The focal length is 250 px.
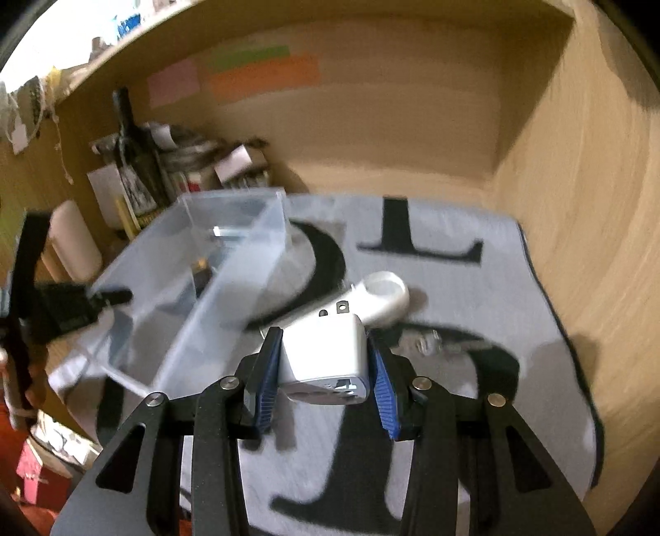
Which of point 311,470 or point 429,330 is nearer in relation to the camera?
point 311,470

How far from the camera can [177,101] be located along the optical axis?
14.76 inches

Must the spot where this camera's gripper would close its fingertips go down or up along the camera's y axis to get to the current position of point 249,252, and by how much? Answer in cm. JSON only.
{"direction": "up", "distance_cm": 5.7}

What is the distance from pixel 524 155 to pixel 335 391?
15.36 inches

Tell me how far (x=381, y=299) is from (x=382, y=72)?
361 mm

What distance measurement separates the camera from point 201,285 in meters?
0.267

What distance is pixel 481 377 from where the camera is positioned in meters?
0.172

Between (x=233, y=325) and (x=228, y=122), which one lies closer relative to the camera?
(x=233, y=325)

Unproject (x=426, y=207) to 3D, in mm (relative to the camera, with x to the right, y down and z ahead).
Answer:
(160, -103, 365)

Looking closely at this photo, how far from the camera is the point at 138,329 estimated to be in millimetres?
235

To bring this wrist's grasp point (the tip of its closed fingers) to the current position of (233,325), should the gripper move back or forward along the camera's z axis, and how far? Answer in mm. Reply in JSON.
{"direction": "forward", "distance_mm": 85}

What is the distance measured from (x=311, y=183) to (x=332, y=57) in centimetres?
24.7

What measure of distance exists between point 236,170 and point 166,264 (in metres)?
0.200

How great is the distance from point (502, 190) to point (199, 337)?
467mm

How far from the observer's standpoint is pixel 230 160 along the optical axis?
0.386 meters

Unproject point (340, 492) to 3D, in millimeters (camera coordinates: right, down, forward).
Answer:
(11, 144, 122)

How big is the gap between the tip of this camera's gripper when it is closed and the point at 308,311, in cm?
11.8

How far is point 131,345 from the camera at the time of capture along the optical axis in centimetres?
21.9

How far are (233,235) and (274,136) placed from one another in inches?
8.47

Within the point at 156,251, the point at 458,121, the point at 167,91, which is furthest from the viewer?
the point at 167,91

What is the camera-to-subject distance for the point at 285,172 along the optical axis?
461 mm

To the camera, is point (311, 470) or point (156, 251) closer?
point (311, 470)

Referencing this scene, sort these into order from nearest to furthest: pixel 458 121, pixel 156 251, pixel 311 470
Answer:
pixel 311 470 < pixel 156 251 < pixel 458 121

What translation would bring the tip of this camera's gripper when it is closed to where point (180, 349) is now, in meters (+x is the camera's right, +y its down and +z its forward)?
(-0.092, 0.012, 0.010)

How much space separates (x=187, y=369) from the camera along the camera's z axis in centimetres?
14.8

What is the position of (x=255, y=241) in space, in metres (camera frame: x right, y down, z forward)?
(-0.066, -0.031, 0.240)

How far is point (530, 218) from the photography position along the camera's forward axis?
0.259m
